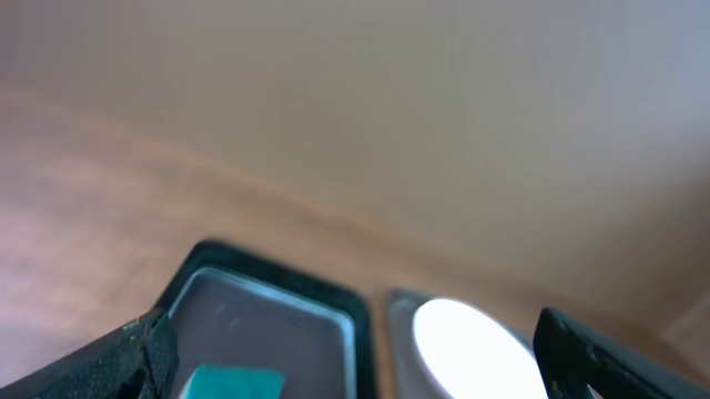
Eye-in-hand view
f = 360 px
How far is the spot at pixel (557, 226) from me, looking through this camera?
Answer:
0.727 m.
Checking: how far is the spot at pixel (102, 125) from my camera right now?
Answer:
0.525 m.
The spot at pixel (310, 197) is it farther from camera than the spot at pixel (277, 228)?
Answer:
Yes.
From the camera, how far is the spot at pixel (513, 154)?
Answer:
0.644 m.
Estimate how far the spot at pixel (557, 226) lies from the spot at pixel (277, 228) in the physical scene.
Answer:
0.564 m.
